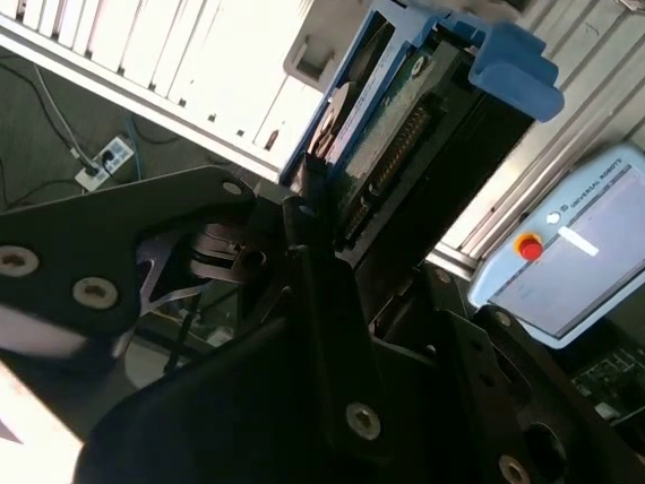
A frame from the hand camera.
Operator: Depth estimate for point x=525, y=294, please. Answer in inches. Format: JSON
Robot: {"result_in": 26.5}
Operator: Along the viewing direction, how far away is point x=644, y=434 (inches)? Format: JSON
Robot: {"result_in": 80.8}
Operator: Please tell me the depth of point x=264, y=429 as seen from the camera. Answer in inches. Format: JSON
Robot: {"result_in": 2.6}
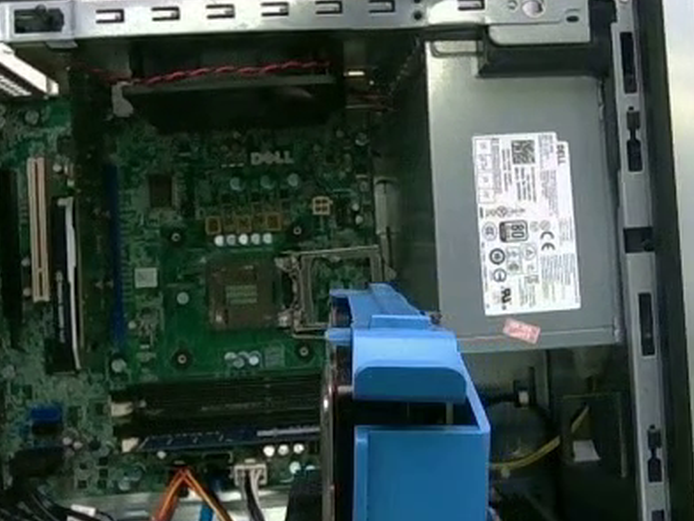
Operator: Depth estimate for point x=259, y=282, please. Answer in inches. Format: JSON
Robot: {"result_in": 17.1}
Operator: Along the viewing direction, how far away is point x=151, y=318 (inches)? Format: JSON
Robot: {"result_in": 17.0}
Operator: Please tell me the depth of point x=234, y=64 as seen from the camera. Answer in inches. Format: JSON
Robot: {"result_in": 11.6}
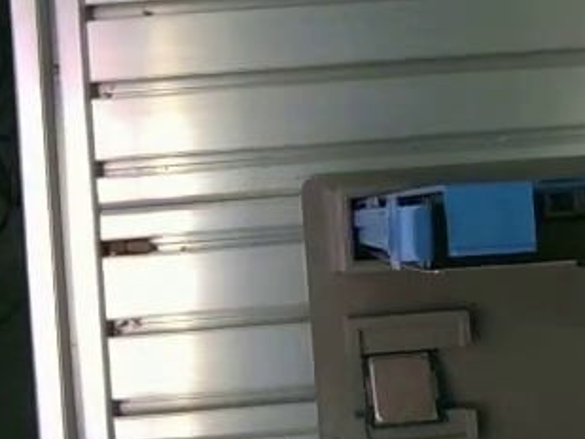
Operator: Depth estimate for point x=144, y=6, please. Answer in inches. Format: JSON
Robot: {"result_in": 14.9}
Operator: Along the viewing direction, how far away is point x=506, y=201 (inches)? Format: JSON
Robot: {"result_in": 8.7}
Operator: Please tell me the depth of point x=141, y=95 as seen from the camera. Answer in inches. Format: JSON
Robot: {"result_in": 14.9}
